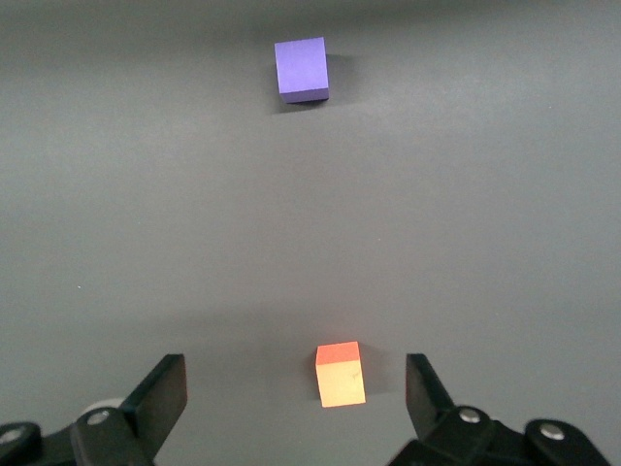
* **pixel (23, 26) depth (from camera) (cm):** 52.8
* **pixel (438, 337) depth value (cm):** 55.1
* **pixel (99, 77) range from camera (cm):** 53.0
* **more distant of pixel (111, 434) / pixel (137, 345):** pixel (137, 345)
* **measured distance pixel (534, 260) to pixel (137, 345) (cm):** 60.5
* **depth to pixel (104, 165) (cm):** 54.7
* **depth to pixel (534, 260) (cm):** 52.7
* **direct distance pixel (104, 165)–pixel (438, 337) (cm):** 55.1
